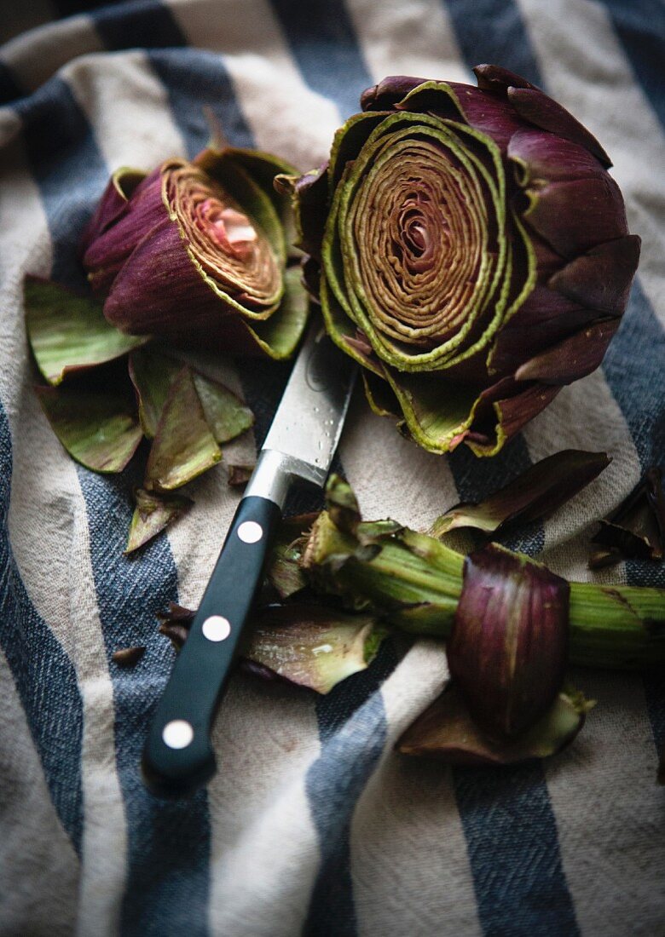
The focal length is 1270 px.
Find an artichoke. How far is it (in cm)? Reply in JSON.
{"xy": [465, 253], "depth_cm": 36.2}
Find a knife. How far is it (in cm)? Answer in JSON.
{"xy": [244, 564], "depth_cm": 35.1}
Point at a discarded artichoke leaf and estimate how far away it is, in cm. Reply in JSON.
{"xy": [299, 643], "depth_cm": 35.8}
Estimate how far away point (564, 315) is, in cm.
35.4
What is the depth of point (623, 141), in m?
0.45
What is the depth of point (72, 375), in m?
0.39
